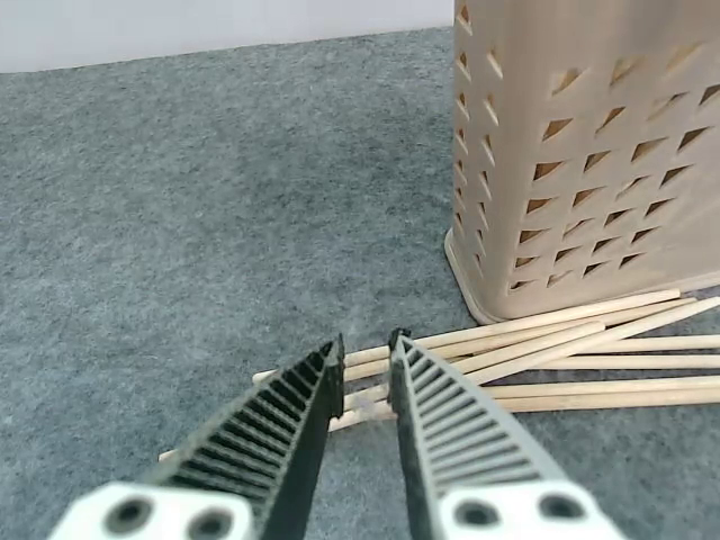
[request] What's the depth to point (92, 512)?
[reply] 7.2 centimeters
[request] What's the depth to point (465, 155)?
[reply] 19.9 centimeters
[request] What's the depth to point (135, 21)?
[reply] 41.8 centimeters
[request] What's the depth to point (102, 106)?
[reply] 39.2 centimeters
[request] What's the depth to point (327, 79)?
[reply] 38.6 centimeters
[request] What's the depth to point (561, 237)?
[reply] 18.8 centimeters
